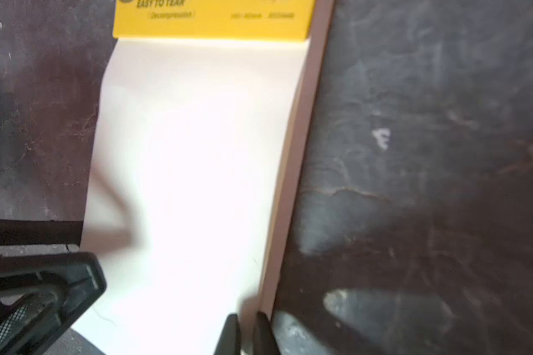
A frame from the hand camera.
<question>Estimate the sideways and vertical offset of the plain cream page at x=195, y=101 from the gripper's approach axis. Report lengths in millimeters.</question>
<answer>17 mm to the left / 64 mm up.</answer>
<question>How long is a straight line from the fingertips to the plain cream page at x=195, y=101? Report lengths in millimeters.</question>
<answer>~75 mm.</answer>
